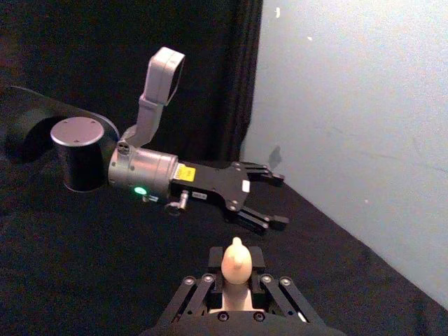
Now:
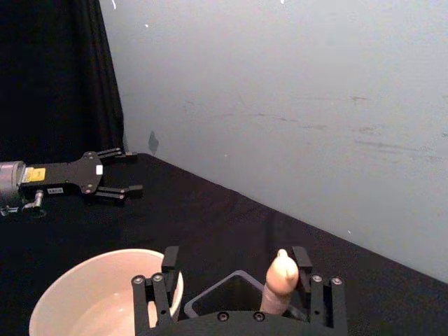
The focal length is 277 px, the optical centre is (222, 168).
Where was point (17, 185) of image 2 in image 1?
[169, 179]
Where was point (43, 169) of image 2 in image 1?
[193, 170]
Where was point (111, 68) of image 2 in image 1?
[253, 73]
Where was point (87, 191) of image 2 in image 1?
[232, 208]
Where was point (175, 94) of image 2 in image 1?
[320, 116]
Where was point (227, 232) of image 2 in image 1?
[358, 299]
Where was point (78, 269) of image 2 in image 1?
hidden
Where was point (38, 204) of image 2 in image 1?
[182, 206]
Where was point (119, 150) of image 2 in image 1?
[265, 168]
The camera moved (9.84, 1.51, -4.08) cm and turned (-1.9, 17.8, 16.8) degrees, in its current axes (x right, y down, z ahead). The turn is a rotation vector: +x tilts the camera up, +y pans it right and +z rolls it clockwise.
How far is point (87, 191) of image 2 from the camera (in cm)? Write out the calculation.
Match in image 1: (232, 208)
Lens distortion: small
Without the rotation = (232, 208) rotated by (1.9, -17.8, -16.8) degrees = (156, 208)
Shift in x = 156 - 87 = 69 px
Pixels from centre = 156 - 222 = -66 px
Depth = (focal length * move right - pixels from centre * move ahead) / shift = (277 * 9.84 - (-66) * (-4.08)) / 69 = (2725.68 - 269.28) / 69 = 2456.4 / 69 = 35.6 cm
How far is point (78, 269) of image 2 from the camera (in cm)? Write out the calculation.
Match in image 1: hidden, so can't triangulate
Depth ~ 28.8 cm
